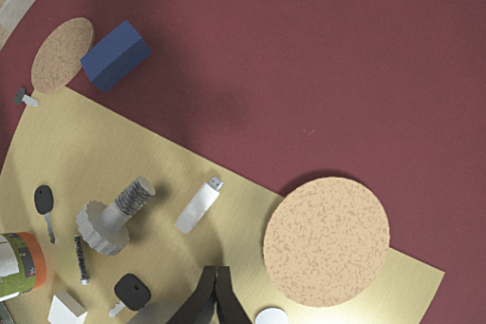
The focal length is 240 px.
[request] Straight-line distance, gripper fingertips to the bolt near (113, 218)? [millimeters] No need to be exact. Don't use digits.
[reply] Seventy-five millimetres
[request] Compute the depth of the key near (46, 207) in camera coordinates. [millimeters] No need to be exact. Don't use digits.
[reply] One hundred sixty millimetres
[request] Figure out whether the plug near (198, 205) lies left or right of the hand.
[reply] Left
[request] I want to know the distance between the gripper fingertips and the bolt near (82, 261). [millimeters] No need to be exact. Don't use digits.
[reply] One hundred nine millimetres
